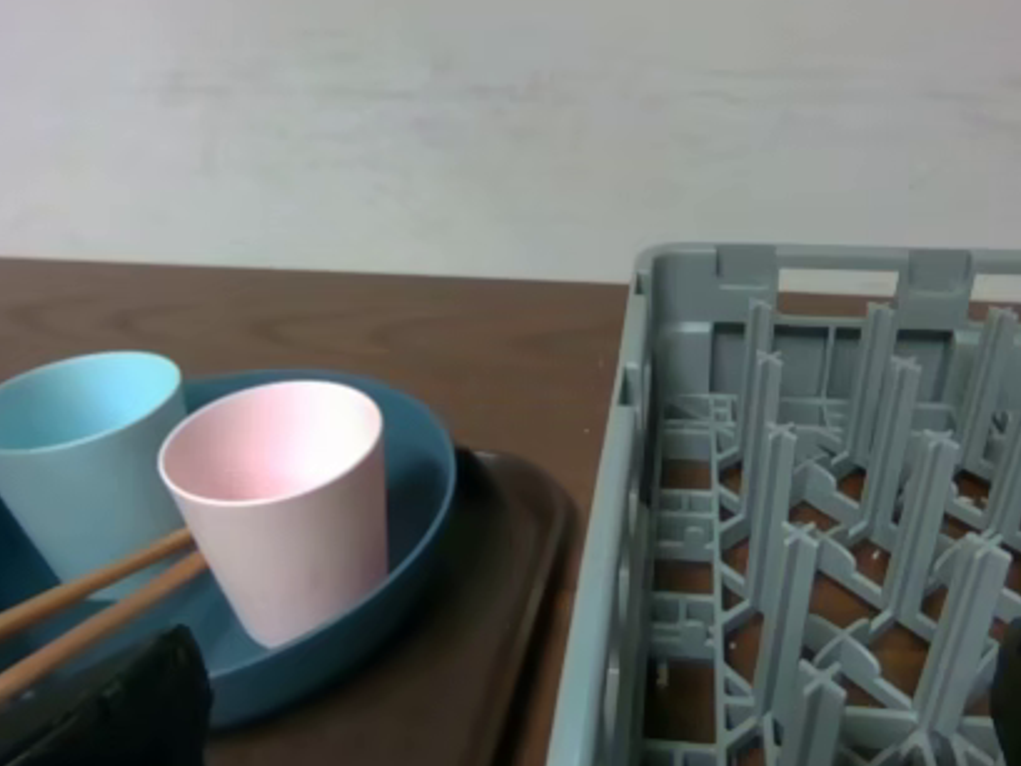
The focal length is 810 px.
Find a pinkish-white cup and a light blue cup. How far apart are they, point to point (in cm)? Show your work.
Pinkish-white cup: at (270, 462), depth ≈ 31.6 cm
Light blue cup: at (71, 412), depth ≈ 33.0 cm
Difference in the image plane ≈ 9.0 cm
Depth difference = 33.0 − 31.6 = 1.4 cm
Total distance = √(difference in the image plane² + depth difference²) = √(9.0² + 1.4²) = 9.1 cm
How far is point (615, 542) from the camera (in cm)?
21.8
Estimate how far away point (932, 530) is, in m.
0.290
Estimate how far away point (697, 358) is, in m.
0.428
